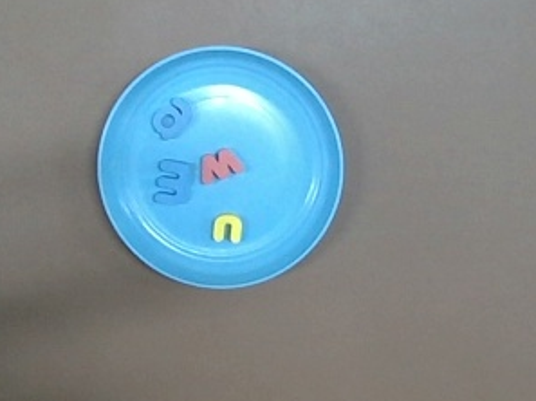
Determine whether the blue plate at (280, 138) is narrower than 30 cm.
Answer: yes
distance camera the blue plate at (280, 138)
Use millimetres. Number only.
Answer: 578
